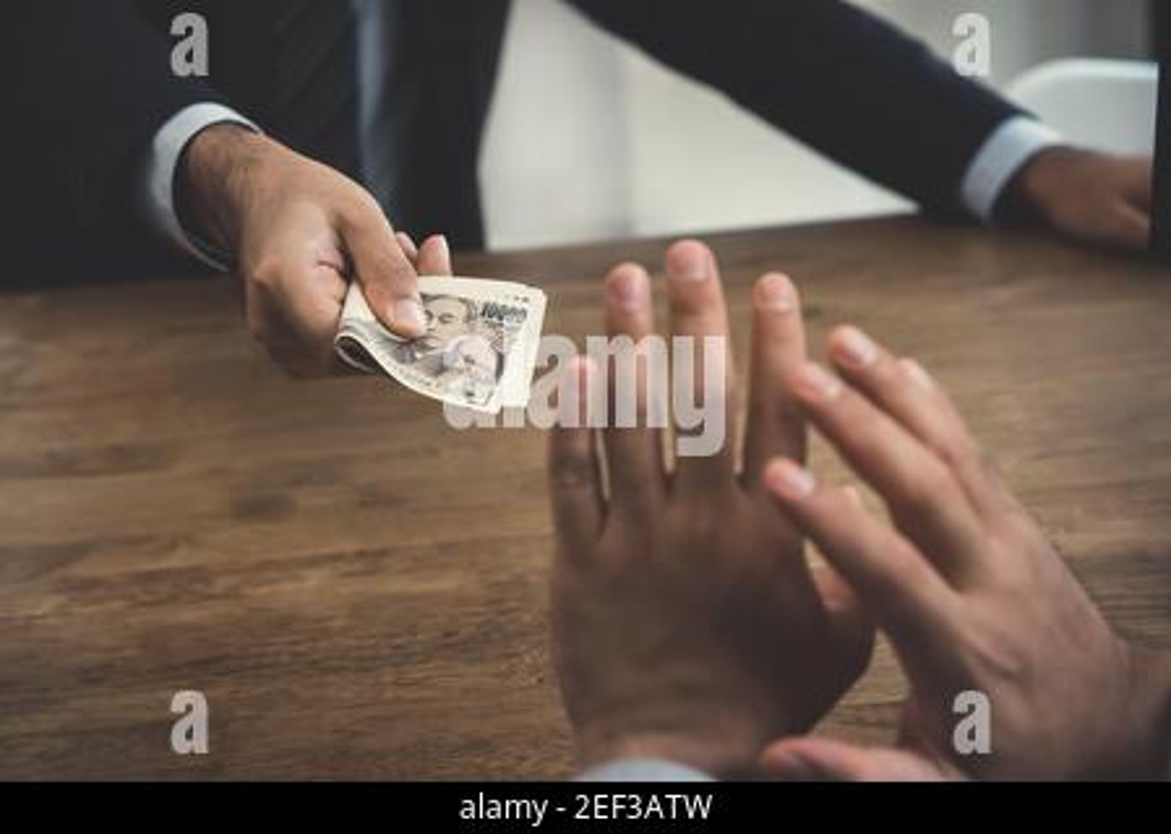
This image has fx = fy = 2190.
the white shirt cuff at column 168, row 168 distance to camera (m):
1.093
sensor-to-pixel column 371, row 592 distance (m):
0.945
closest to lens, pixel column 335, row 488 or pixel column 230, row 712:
pixel column 230, row 712
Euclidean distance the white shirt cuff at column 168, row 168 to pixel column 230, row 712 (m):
0.349
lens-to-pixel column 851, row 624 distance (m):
0.775
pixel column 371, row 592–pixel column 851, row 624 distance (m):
0.252
